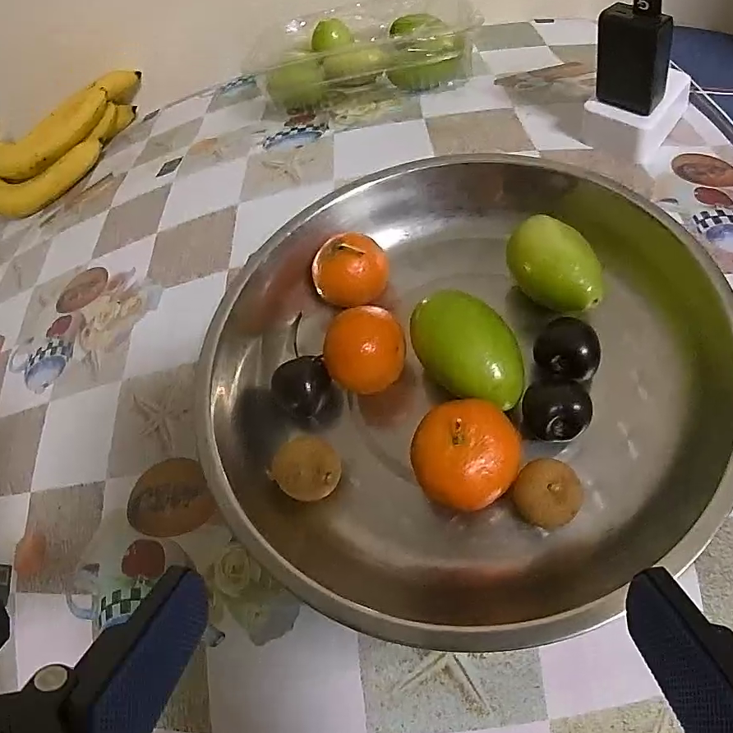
The green fruit located at [463, 343] has a width of 3.6 cm.
In real life, the green fruit located at [463, 343] is about 5.6 cm long.
For the orange located at [463, 446], the width is 3.9 cm.
Seen from the camera, the black adapter lies at a depth of 20.1 cm.
